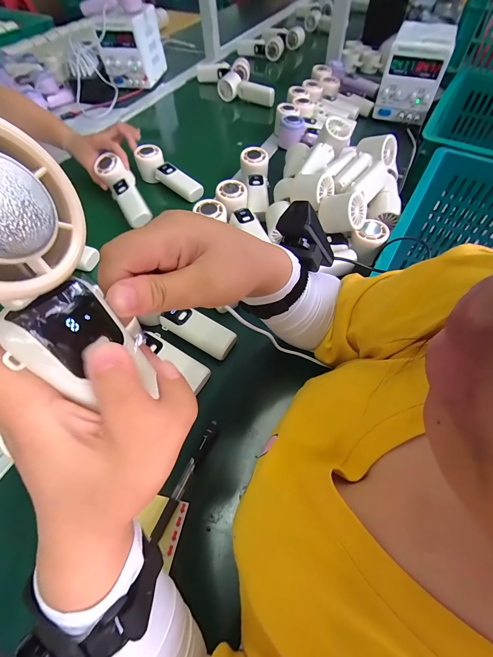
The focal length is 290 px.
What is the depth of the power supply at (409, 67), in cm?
70.5
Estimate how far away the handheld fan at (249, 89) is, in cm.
84.6
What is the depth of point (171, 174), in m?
0.577
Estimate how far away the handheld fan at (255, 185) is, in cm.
55.4
